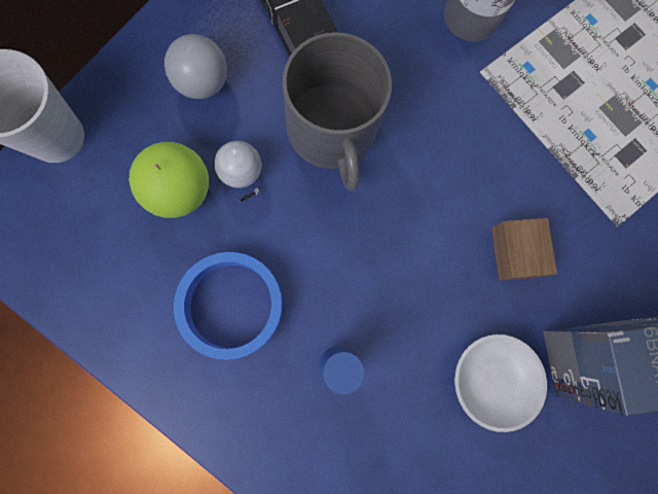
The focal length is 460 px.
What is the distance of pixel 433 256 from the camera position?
0.44 metres

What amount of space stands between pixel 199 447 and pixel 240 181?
237 millimetres

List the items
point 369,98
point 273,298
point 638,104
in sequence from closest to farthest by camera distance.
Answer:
point 273,298
point 369,98
point 638,104

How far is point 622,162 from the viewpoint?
47.0 centimetres

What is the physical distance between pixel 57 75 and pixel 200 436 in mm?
647

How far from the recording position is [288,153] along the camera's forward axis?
45.2cm

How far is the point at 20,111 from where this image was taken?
1.378 feet

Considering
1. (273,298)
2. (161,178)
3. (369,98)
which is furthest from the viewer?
(369,98)

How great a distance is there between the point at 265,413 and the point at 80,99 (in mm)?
351

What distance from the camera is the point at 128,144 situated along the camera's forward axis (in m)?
0.45

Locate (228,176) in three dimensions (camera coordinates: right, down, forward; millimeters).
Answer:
(-90, -63, 410)

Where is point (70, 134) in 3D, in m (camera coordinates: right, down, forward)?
(-0.233, -0.102, 0.413)

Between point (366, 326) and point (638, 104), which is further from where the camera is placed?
point (638, 104)

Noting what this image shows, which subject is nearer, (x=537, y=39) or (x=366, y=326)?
(x=366, y=326)

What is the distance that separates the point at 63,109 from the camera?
39.1cm

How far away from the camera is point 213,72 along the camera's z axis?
1.363 feet

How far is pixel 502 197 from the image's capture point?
457mm

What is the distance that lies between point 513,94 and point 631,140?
131 mm

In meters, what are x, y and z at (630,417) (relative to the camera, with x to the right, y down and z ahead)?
(0.281, 0.159, 0.427)

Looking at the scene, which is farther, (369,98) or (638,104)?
(638,104)

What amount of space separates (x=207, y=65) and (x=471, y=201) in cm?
28.0

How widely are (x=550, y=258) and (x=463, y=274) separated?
0.257 ft

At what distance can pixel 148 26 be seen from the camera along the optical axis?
46.7cm
